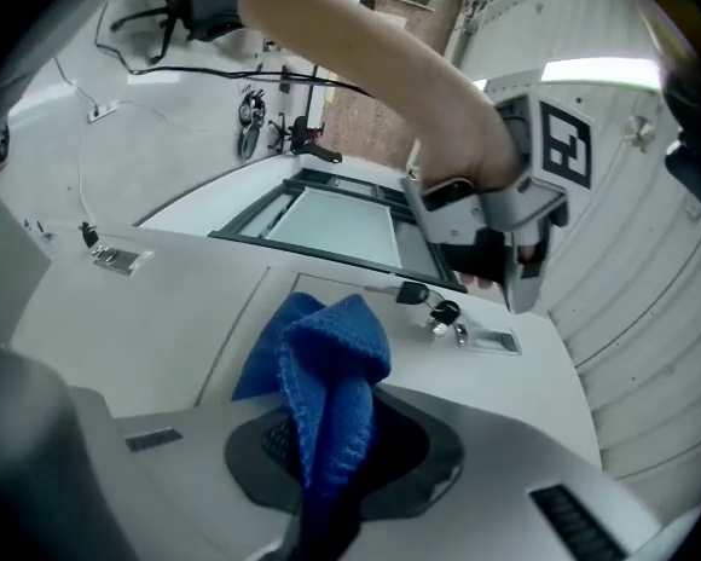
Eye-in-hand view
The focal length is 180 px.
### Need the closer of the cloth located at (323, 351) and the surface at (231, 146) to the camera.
The cloth located at (323, 351).

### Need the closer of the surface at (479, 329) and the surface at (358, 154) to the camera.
The surface at (479, 329).

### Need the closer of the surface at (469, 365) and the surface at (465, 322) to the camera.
The surface at (469, 365).

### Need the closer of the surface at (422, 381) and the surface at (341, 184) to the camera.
The surface at (422, 381).

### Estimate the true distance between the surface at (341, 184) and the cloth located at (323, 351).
3.504 metres.

